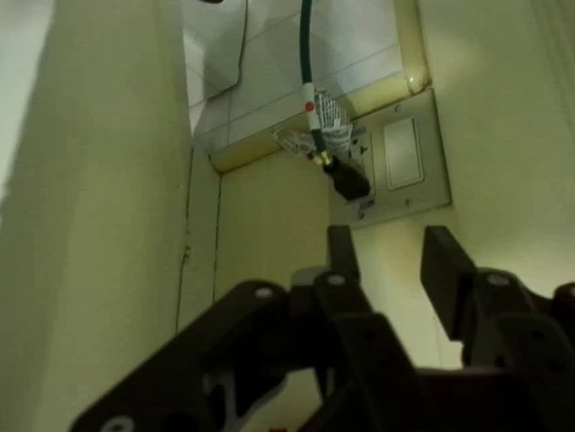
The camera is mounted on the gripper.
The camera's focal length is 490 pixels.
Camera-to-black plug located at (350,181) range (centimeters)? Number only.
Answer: 44.3
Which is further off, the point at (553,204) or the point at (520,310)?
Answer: point at (553,204)
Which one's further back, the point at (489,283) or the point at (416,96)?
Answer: point at (416,96)
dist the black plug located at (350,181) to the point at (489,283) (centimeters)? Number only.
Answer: 32.2
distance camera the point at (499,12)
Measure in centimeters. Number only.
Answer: 43.0
